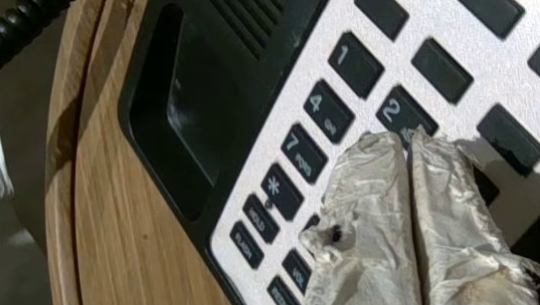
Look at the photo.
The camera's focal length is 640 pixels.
Tell me by how much the surface at (208,285) is farther from the camera than the surface at (356,202). (in inches) Just the number.
=> 6.8
distance from the surface at (449,126) to the surface at (278,196) (inches)? Just the number.
=> 2.5
Does the surface at (377,294) or the keys @ (356,63) sit farther from the camera?
=> keys @ (356,63)
What is the distance between the camera and the surface at (132,280) (inches)? Just the number.
=> 12.7
Tell me how far into the scene the surface at (278,196) sits, measured from the camera. (in inches) Just the number.
=> 7.4
